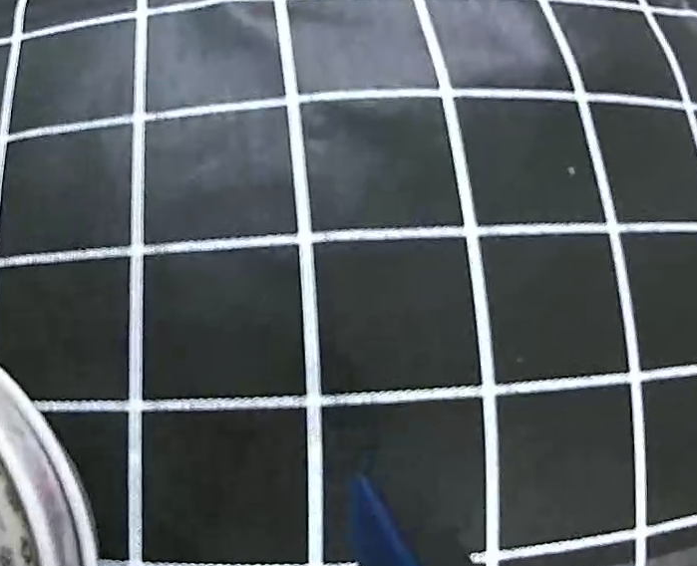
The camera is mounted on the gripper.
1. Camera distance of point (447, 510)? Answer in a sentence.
The depth of point (447, 510) is 6.3 inches.
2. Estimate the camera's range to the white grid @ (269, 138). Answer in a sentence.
The photo places the white grid @ (269, 138) at a depth of 7.4 inches.
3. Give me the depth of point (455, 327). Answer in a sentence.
The camera is separated from point (455, 327) by 6.9 inches.
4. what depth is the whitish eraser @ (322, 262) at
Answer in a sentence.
I can't find the whitish eraser in this picture.
